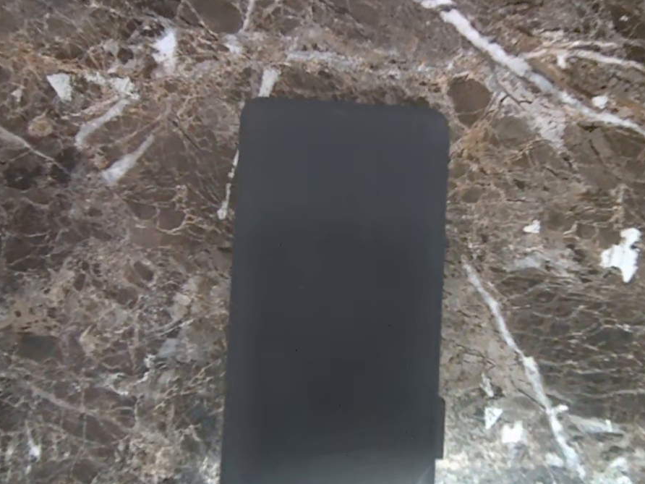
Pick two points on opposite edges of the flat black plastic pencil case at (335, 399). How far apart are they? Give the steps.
True span ≈ 6.8 cm
Opposite edges: (225, 394), (442, 405)
Span in pixels = √((442 - 225)² + (405 - 394)²) = 217 px
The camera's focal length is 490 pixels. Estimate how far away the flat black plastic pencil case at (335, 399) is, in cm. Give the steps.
Distance = focal length · true span / span in pixels = 490 · 6.8 / 217 = 15.4 cm
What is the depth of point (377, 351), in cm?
15.3
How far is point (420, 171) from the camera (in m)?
0.155
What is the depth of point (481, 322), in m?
0.181
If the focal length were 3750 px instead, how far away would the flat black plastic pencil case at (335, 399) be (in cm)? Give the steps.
Distance = focal length · true span / span in pixels = 3750 · 6.8 / 217 = 117.5 cm
